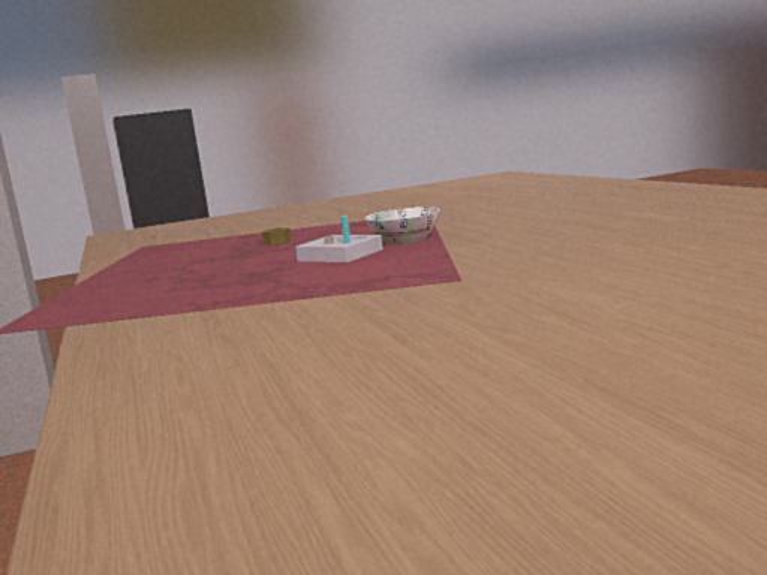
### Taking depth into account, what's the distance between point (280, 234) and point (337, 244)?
roughly 18 cm

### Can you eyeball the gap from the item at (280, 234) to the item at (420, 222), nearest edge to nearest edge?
roughly 13 cm

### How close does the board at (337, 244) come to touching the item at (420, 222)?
roughly 1 cm

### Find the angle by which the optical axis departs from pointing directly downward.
roughly 77 degrees

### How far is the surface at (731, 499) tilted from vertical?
roughly 90 degrees

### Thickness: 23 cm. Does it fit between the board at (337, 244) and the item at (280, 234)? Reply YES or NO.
NO

